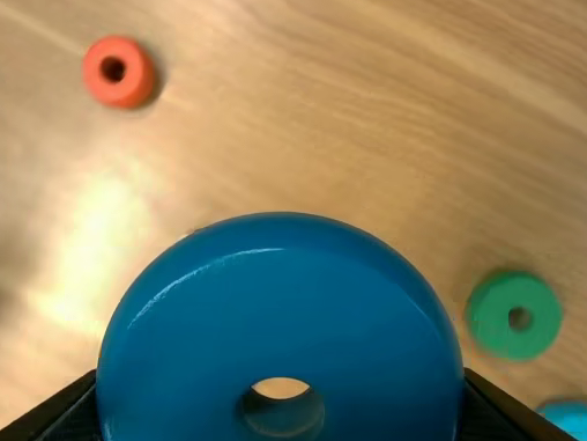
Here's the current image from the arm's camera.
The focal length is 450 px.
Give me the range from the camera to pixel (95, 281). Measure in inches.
Roughly 11.9 inches from the viewpoint.
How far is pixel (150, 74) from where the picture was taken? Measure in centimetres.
The camera is 28.3 centimetres from pixel (150, 74).
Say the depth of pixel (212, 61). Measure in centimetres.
Maybe 29.4 centimetres.
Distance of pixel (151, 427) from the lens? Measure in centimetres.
About 7.5 centimetres.
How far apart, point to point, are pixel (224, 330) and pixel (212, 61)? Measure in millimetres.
It comes to 256 millimetres.
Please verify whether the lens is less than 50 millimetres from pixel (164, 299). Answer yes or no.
No.
